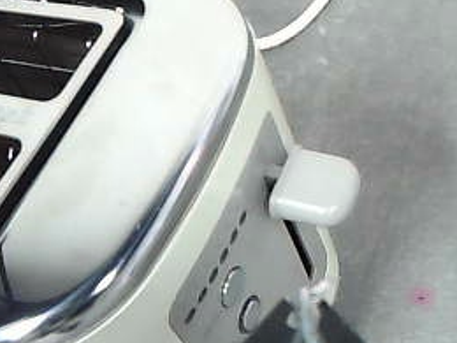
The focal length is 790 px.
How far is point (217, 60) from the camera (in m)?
0.26
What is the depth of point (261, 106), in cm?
26.9
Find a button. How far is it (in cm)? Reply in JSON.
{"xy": [317, 185], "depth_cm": 28.1}
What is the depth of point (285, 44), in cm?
51.5
